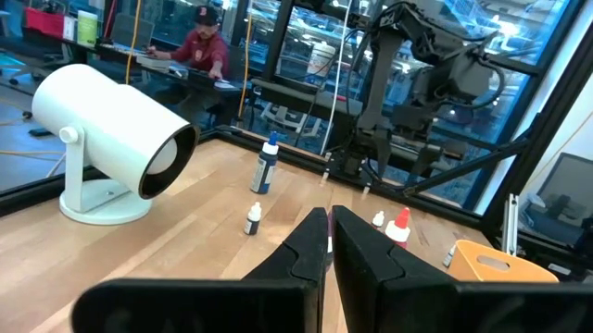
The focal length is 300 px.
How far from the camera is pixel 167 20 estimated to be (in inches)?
112.13

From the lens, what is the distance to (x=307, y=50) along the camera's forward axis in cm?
167.5

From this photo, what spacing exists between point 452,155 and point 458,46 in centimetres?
18.5

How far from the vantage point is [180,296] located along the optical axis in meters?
0.034

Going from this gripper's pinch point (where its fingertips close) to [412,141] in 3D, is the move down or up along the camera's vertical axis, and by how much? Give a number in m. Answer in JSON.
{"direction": "up", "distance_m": 0.068}

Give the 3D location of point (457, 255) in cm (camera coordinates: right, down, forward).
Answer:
(22.5, 12.3, 42.5)

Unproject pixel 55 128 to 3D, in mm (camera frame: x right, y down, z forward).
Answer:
(-274, -47, 333)

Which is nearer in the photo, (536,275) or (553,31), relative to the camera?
(536,275)

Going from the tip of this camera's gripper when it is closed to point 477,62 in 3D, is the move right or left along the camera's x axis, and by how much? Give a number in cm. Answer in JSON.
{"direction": "right", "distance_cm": 25.5}

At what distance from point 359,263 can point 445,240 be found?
636 millimetres

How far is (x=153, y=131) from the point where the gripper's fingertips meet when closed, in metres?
0.279

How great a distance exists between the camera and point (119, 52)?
1.870 m

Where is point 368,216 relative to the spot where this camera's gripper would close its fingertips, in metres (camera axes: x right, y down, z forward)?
(0.132, 0.078, 0.507)

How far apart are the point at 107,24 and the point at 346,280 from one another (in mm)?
3238

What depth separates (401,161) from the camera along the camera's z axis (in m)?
1.075

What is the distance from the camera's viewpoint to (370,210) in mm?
651

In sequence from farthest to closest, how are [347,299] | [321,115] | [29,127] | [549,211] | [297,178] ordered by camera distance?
[549,211], [29,127], [321,115], [297,178], [347,299]

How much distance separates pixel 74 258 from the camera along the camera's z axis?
0.987ft

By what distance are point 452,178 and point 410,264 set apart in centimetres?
75.1

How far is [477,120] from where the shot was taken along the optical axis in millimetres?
3005

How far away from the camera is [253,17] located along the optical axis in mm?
2900

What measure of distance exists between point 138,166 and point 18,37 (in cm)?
333.3

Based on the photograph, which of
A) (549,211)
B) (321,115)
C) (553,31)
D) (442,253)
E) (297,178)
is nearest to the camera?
(442,253)

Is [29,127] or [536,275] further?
[29,127]

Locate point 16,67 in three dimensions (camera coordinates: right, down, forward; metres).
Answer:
(-2.452, -0.893, 2.576)

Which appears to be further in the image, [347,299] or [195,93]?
[195,93]

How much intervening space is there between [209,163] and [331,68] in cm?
104.8
